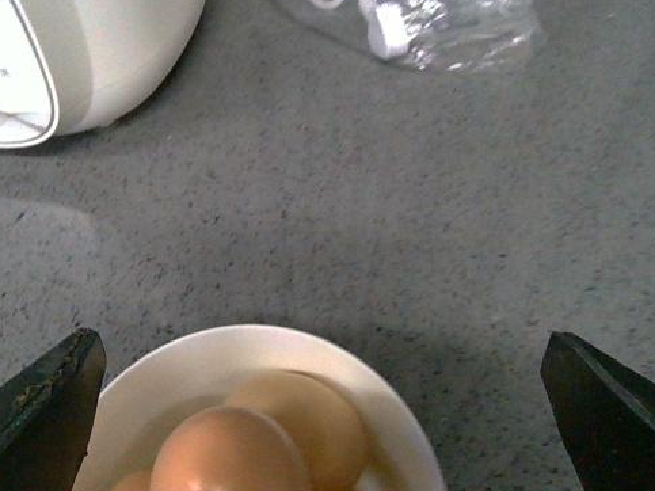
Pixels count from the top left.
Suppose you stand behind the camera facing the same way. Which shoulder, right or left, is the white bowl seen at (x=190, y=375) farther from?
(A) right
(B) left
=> (A) right
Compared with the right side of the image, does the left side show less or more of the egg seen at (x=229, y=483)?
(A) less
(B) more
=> (B) more
